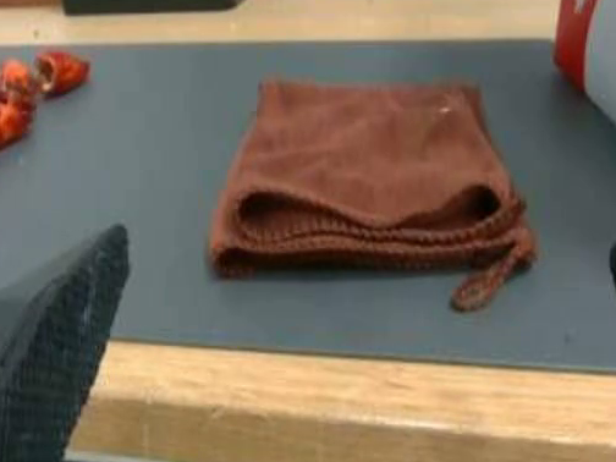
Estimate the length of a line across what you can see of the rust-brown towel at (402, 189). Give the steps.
Real size ≈ 14.0 cm
Edge pixels: (232, 164), (525, 207)
Size in the image = sqrt((525 - 232)^2 + (207 - 164)^2) = 296 px
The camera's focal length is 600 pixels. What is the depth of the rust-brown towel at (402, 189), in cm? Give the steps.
Distance from the camera = focal length * real size / size in the image = 600 * 14.0 / 296 = 28.4 cm
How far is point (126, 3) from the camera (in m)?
0.742
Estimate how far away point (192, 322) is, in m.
0.221
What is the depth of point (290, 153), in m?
0.310
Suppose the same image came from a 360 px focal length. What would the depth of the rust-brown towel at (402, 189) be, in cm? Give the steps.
Distance from the camera = focal length * real size / size in the image = 360 * 14.0 / 296 = 17.0 cm
